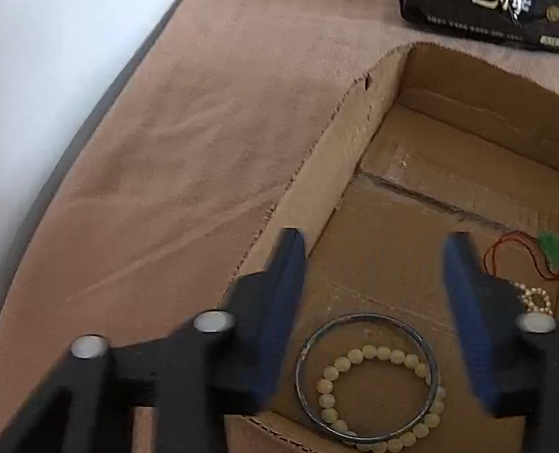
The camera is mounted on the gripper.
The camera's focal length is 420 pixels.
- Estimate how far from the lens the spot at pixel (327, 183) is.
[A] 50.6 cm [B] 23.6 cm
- [B] 23.6 cm
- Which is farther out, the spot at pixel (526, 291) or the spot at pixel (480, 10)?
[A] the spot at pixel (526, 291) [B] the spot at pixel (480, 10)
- [B] the spot at pixel (480, 10)
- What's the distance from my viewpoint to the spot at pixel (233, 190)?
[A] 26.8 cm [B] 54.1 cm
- [A] 26.8 cm
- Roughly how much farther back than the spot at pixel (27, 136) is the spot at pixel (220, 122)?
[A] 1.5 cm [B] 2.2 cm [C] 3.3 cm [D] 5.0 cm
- [D] 5.0 cm
